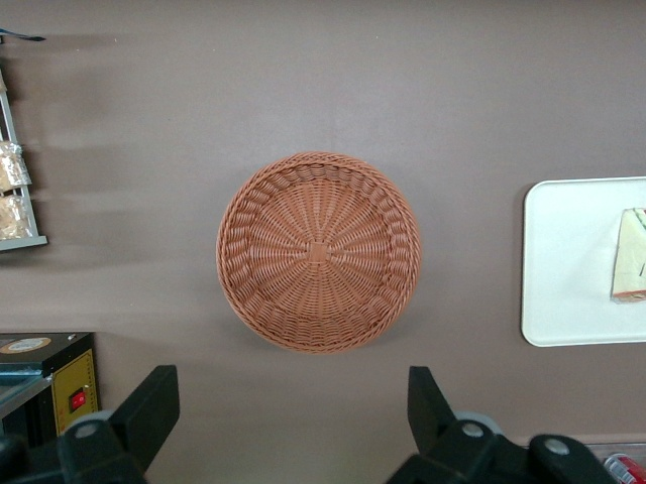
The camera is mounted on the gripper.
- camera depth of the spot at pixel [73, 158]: 59 cm.
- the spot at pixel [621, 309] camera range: 62 cm.
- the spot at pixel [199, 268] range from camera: 61 cm.
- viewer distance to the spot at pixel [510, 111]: 59 cm.
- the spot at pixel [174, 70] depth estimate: 58 cm.
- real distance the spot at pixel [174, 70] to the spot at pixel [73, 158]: 21 cm.
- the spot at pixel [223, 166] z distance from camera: 59 cm.
